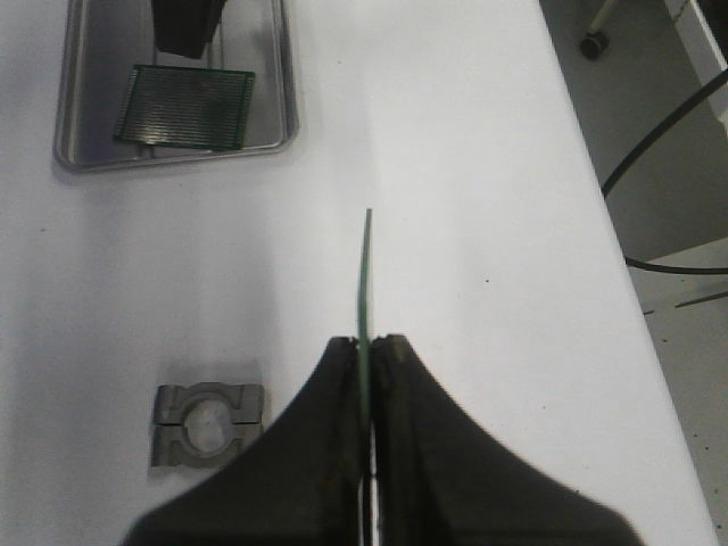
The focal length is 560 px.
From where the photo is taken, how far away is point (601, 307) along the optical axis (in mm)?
311

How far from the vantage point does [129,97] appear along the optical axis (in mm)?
354

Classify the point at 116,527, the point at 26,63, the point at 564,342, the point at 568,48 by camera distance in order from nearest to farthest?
the point at 116,527
the point at 564,342
the point at 26,63
the point at 568,48

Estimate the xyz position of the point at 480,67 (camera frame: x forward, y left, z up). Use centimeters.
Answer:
(37.2, -7.7, 12.0)

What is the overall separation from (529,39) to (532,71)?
2.7 cm

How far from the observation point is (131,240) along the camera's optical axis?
0.32 m

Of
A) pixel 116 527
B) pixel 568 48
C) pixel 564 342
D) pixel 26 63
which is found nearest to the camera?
pixel 116 527

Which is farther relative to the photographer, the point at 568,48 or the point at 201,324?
the point at 568,48

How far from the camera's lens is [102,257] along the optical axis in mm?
318

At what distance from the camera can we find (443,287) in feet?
1.03

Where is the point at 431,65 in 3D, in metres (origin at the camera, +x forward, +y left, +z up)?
(0.372, -0.044, 0.121)

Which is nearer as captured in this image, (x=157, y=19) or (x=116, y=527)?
(x=116, y=527)

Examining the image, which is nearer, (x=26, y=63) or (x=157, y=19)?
(x=157, y=19)

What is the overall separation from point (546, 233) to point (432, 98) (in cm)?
11.4

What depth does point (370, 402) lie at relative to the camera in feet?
0.34

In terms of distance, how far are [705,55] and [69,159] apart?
0.41 metres

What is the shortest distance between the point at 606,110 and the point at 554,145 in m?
1.00

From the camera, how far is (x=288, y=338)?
0.30 m

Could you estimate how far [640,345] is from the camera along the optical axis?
304 mm

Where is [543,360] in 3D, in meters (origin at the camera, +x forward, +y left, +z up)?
(0.300, -0.095, -0.060)

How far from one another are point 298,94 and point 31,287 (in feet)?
0.63

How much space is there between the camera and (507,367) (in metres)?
0.30

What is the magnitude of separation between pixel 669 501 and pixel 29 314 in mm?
344
